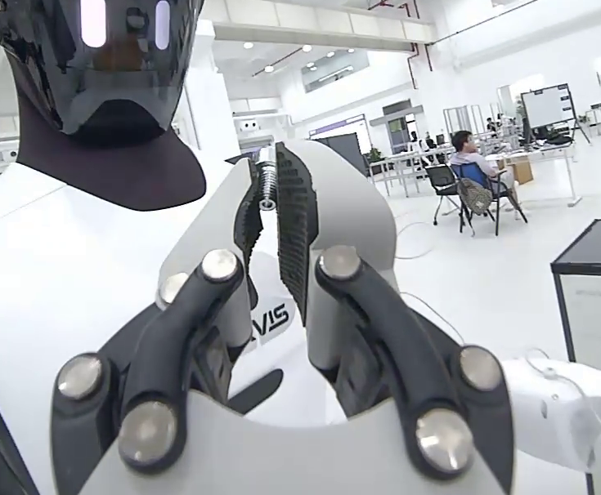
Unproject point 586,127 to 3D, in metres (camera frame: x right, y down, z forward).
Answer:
(3.657, -1.470, 4.713)

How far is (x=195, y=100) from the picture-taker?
485.9cm

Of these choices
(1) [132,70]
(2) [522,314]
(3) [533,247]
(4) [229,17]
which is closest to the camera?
(1) [132,70]

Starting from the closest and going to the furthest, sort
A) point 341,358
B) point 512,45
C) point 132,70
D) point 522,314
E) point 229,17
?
point 341,358 → point 132,70 → point 522,314 → point 229,17 → point 512,45

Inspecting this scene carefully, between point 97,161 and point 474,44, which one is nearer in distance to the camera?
point 97,161

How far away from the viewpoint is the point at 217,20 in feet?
15.248

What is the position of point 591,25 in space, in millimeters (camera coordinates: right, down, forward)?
(4002, -2962, 4738)

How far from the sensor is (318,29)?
548.1 cm

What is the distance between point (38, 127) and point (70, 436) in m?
0.320

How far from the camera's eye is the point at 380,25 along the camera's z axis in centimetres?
600.2

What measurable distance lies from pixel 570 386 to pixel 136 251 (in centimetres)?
45.0

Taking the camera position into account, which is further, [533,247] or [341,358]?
[533,247]

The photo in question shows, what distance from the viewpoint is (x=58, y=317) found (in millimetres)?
234

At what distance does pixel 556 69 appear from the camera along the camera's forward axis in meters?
5.198

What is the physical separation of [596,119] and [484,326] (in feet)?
13.585

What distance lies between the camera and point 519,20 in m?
5.341

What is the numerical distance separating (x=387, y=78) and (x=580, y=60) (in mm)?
2831

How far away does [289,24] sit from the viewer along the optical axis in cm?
519.1

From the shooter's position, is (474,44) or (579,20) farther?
(474,44)

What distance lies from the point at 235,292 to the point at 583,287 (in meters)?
0.901

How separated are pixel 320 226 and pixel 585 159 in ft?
18.091

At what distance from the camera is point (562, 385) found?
0.436 metres

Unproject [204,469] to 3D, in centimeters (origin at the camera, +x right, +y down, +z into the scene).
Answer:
(-1.4, 3.1, 6.1)
